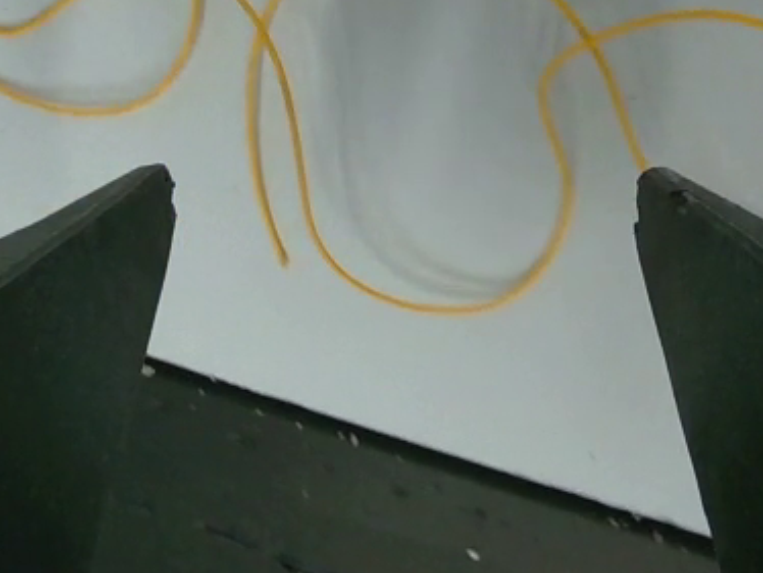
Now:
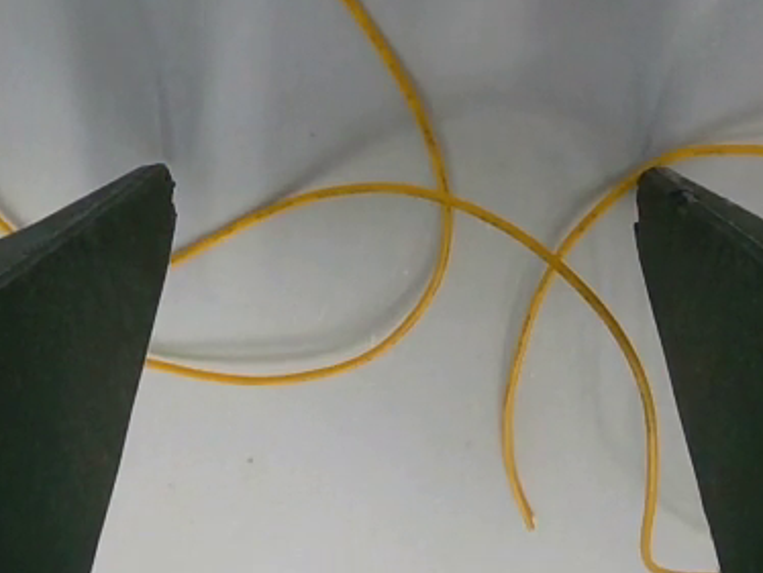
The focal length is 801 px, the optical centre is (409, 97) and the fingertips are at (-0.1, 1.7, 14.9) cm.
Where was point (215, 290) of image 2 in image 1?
[65, 42]
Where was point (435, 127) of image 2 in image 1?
out of view
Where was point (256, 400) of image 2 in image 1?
[93, 132]
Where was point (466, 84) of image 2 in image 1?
out of view
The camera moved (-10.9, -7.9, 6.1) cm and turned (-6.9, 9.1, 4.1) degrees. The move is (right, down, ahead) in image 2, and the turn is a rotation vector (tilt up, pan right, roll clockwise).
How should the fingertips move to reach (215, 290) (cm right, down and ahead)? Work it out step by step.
Match in image 1: (65, 42)
Lens distortion: small
Corrected for the turn = (65, 42) rotated by (6.9, -9.1, -4.1) degrees = (-112, -33)
Disparity in x = -112 - 215 = -327 px
Pixels from centre = -112 - 409 = -521 px
Depth = (focal length · move right - pixels from centre · move ahead) / disparity = (801 · (-10.9) - (-521) · 6.1) / (-327) = (-8730.9 - (-3178.1)) / (-327) = -5552.8 / (-327) = 17.0 cm
Right of the camera = (x - centre x) · depth / focal length = (215 - 409) · 17.0 / 801 = -4.1 cm
Down from the camera = (y - centre y) · depth / focal length = (290 - 97) · 17.0 / 801 = 4.1 cm
From the fingertips = (right, down, depth) - fingertips = (-4.1, 4.1, 17.0) - (-0.1, 1.7, 14.9) = (-4.0, 2.4, 2.1) cm
If I closed now, would that point be between the fingertips? no
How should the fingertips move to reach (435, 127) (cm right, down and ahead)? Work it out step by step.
Match in image 1: out of view, so can't triangulate
Depth ≈ 15.1 cm
Right of the camera = (x - centre x) · depth / focal length = (435 - 409) · 15.1 / 801 = 0.5 cm
Down from the camera = (y - centre y) · depth / focal length = (127 - 97) · 15.1 / 801 = 0.6 cm
From the fingertips = (right, down, depth) - fingertips = (0.5, 0.6, 15.1) - (-0.1, 1.7, 14.9) = (0.6, -1.1, 0.2) cm
If I closed now, would that point be between the fingertips? maybe
